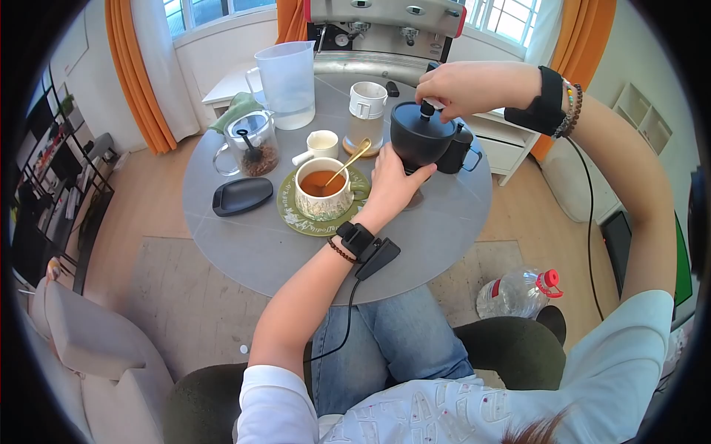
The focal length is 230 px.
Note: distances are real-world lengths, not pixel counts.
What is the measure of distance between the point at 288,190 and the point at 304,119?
0.232 metres

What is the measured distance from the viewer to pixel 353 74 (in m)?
0.705

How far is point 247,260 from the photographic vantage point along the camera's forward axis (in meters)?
0.342

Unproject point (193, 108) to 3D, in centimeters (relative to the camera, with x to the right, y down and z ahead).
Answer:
(-111.0, -77.5, 107.3)

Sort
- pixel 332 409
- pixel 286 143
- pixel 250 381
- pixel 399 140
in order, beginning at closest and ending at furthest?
pixel 250 381, pixel 399 140, pixel 332 409, pixel 286 143

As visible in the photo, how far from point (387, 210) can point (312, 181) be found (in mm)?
149

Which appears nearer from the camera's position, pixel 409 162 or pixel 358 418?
pixel 358 418

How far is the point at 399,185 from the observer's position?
296 mm

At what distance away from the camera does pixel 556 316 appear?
636 millimetres

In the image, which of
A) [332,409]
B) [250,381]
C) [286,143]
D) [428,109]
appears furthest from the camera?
[286,143]

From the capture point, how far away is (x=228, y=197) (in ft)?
1.206

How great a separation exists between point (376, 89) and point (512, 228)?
50.02 inches

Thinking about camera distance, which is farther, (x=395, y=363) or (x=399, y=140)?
(x=395, y=363)

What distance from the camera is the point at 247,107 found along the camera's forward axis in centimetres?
49.3

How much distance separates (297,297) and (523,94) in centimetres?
31.9

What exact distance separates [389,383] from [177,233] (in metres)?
1.289

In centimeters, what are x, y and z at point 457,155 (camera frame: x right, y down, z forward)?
(20.7, -14.4, 43.1)

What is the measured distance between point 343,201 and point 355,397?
14.48 inches

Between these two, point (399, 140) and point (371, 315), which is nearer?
point (399, 140)

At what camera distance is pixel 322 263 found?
283 millimetres

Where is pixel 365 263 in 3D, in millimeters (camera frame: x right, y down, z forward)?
(9, 56, 312)

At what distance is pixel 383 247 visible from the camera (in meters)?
0.311

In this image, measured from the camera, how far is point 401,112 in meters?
0.279
